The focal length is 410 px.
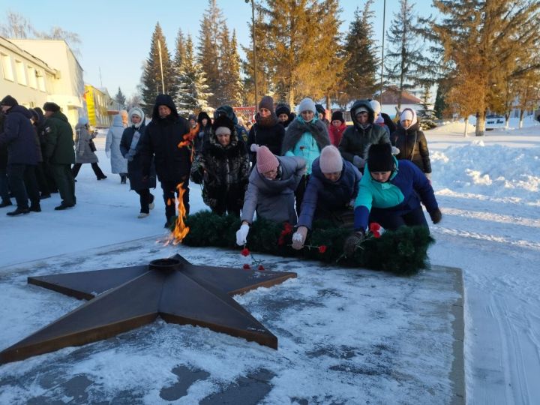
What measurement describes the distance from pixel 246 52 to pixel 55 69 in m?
15.7

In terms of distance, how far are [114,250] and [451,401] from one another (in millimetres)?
3611

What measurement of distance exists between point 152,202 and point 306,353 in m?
5.25

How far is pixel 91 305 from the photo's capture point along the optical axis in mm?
2441

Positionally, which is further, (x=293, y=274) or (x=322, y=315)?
(x=293, y=274)

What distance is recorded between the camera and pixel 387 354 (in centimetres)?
215

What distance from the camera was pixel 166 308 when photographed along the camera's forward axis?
2510 mm

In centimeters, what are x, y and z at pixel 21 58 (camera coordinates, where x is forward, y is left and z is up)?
(2350, 1417, 819)

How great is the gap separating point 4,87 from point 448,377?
2440cm

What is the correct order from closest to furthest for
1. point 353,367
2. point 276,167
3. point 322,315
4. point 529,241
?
point 353,367
point 322,315
point 276,167
point 529,241

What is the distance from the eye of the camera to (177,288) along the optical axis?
2.74m

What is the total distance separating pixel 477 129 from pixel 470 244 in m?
21.8

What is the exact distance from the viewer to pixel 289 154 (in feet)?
15.2

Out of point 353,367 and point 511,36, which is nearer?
point 353,367

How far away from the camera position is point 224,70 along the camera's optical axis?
1917 inches

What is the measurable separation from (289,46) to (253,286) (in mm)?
26846

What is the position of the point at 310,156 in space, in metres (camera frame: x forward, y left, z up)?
(5.06, -0.49, 0.57)

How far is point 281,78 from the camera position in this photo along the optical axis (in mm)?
27766

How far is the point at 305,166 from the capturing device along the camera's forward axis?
443 cm

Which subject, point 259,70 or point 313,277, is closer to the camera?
point 313,277

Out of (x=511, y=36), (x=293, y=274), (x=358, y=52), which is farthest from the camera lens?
(x=358, y=52)

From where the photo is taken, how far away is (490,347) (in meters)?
2.58

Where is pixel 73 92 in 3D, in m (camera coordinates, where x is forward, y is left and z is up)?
(35.22, 16.76, 9.39)
